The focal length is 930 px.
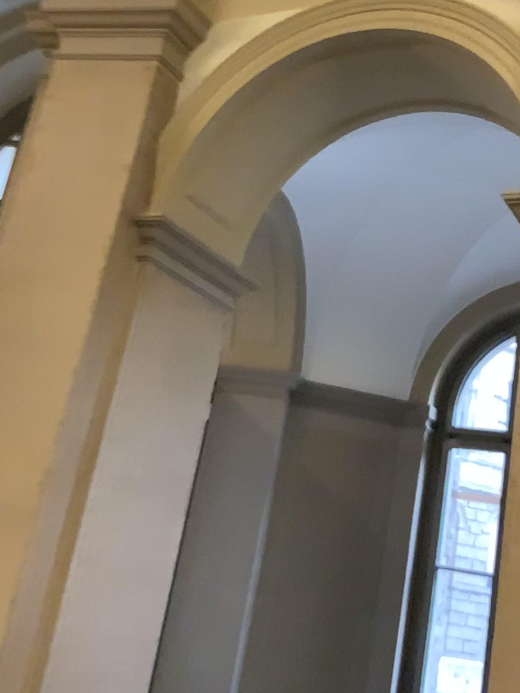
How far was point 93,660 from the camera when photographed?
3.99 m

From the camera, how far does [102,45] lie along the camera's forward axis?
431 cm

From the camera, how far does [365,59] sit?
4119 millimetres

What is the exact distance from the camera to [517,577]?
268 centimetres

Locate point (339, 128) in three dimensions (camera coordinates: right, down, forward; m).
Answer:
(0.40, -1.09, 4.56)

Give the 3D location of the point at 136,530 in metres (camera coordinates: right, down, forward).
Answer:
(-0.53, 0.78, 4.08)

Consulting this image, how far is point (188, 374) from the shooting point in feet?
14.8

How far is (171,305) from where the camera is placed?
14.4ft

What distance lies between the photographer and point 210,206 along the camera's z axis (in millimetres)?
4509

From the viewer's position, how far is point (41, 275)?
4.05m

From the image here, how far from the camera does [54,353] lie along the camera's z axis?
3.91 metres

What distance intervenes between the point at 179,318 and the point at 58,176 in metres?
0.87

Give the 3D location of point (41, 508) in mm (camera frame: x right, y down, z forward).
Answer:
(-857, 634, 3759)

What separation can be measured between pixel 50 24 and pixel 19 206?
987 mm
